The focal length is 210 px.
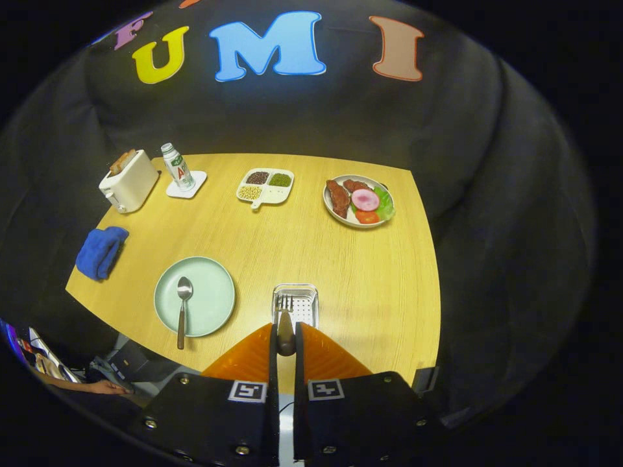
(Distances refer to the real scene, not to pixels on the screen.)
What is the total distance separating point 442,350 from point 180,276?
0.647m

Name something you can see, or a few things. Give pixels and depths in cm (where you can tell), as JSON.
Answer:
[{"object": "spoon", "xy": [184, 294], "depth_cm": 38.5}, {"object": "bottle", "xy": [178, 167], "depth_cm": 53.1}, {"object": "white toaster", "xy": [129, 181], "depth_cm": 48.3}, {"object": "pale green plate", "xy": [212, 285], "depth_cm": 41.3}, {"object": "wire cutlery holder", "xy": [305, 293]}, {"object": "blue cloth", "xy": [100, 251], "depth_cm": 37.1}]

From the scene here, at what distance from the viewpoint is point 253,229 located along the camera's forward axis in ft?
1.730

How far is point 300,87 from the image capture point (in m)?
0.497

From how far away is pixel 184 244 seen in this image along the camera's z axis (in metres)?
0.486

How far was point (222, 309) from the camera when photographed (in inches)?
14.98

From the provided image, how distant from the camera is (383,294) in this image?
41.8cm

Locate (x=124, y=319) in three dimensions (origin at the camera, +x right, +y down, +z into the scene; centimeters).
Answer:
(-45.4, 24.5, 33.1)

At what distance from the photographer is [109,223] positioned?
51.5cm

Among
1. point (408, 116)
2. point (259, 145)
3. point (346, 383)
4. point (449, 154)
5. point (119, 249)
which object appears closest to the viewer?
point (346, 383)

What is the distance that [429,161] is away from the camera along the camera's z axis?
645 millimetres

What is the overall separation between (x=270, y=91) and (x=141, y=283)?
29.12 inches

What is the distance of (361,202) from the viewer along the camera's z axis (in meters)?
0.553

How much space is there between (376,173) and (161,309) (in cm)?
78.1

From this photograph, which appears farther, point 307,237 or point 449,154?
point 449,154

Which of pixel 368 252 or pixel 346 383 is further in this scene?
pixel 368 252

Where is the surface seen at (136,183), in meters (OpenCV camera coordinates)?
(-0.580, -0.208, 0.522)

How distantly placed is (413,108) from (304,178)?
45.5cm
